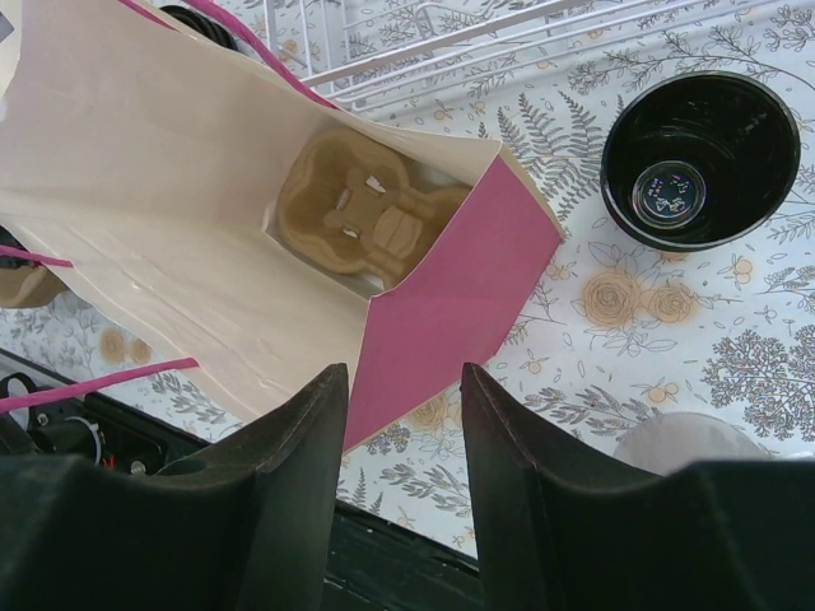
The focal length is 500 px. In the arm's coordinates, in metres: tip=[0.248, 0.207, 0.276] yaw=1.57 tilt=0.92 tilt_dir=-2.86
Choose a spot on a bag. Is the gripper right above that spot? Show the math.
Bag: at (150, 143)
Going straight down, the gripper lands at: (521, 336)
Error right in the picture ≈ -0.175 m
Error up in the picture ≈ 0.112 m
Picture right, in the arm's axes = (cos(yaw), sin(yaw)) = (cos(1.57), sin(1.57)) = (0.001, 1.000)
Picture up, in the arm's axes = (-sin(yaw), cos(yaw)) = (-1.000, 0.001)
Move = error right × picture right + error up × picture up = -0.175 × (0.001, 1.000) + 0.112 × (-1.000, 0.001) = (-0.112, -0.175) m
Goal = tip + move = (0.248, 0.207) + (-0.112, -0.175) = (0.136, 0.032) m
Length of the move = √((-0.112)² + (-0.175)²) = 0.208 m
Lined up (within 0.02 m)? 0.208 ≥ 0.02, so no
